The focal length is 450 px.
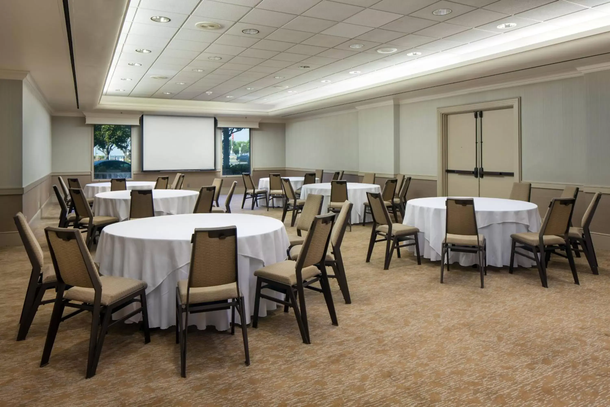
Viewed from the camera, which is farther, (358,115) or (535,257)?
(358,115)

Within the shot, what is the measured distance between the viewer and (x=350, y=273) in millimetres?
5258

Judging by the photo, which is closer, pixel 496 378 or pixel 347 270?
pixel 496 378

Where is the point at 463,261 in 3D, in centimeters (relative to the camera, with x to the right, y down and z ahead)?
(190, 70, 538)

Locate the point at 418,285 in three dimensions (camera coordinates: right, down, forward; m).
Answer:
(1.20, 0.87, 4.71)

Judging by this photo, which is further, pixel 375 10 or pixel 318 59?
pixel 318 59

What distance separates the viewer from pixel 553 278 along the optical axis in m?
4.91

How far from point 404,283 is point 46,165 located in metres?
10.5

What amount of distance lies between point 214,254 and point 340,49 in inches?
209

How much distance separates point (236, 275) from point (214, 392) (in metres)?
0.71

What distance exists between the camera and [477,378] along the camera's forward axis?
270cm

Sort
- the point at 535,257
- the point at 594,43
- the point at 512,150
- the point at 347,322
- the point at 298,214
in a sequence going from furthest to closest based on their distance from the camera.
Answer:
1. the point at 298,214
2. the point at 512,150
3. the point at 594,43
4. the point at 535,257
5. the point at 347,322

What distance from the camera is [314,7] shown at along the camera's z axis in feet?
16.9

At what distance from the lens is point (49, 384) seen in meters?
2.67

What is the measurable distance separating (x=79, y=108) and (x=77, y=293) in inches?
431

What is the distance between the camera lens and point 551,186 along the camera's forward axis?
24.8 ft

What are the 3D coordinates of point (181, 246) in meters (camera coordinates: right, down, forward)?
(-0.91, 0.32, 3.31)

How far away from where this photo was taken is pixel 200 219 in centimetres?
446

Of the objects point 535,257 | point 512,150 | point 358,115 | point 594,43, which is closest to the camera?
point 535,257

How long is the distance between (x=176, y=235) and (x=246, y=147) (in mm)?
13249

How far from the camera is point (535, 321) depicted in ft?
11.9

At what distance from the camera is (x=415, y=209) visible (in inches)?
224

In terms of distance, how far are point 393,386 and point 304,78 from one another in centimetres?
820
